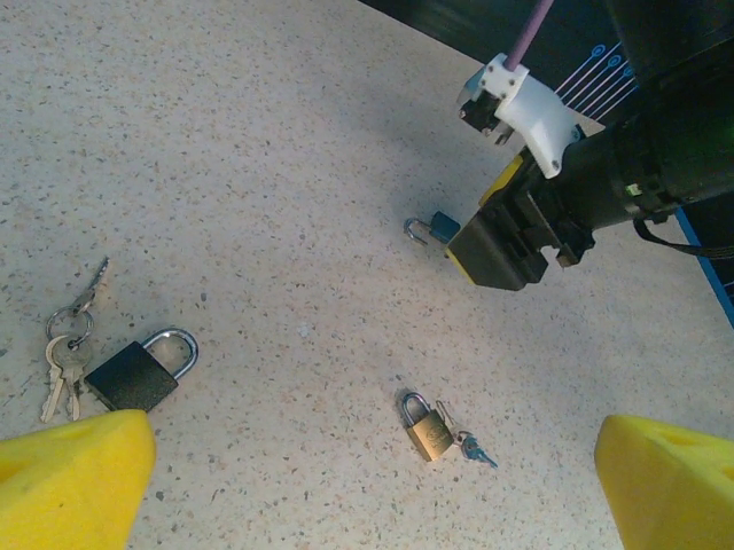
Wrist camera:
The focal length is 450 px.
Q: Rotate the picture 270 degrees clockwise. Does the black padlock at (135, 371) end up above or below the brass padlock at (428, 426)?
A: below
Q: Tap the black padlock at (135, 371) on its right side, camera view. Does the black padlock at (135, 371) end up closer or farther, relative to the brass padlock at (428, 426)?
A: farther
Q: Does a band rising from the image's bottom edge touch the brass padlock at (428, 426) before it touches the blue padlock at (443, 228)?
A: yes
